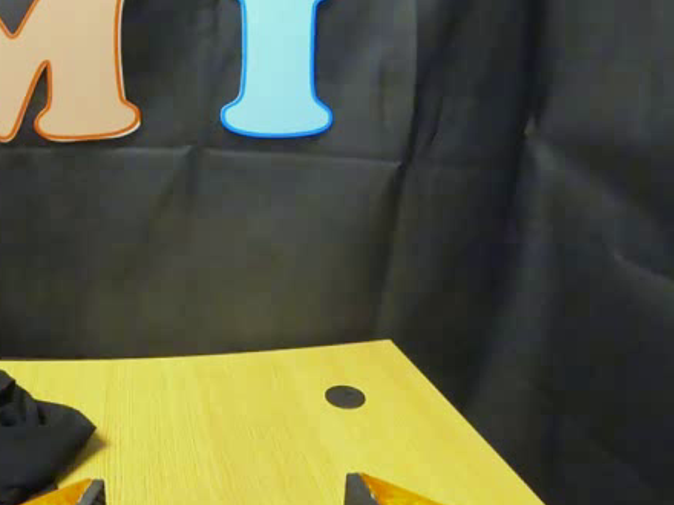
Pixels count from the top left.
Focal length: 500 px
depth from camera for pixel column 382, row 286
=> about 800mm
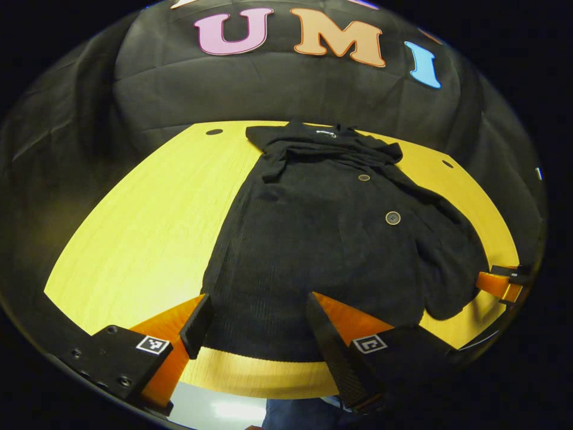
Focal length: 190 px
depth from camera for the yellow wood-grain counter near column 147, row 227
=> about 207mm
